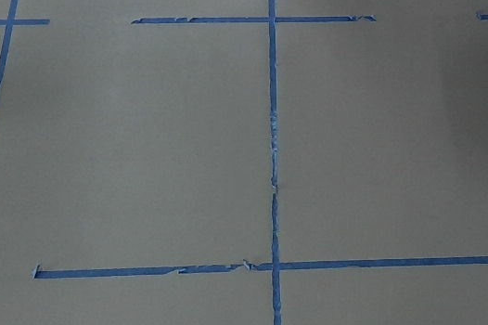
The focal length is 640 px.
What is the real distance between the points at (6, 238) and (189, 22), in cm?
41.1
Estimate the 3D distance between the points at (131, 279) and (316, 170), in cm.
28.5
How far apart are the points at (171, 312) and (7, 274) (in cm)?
21.5
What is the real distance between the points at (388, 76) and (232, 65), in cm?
23.5
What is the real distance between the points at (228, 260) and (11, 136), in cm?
35.6
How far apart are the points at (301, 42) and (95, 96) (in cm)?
31.5
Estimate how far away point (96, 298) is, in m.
0.809
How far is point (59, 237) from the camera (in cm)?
84.1
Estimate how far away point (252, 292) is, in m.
0.819
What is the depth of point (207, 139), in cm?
90.8
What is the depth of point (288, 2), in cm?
101.3
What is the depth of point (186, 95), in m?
0.937
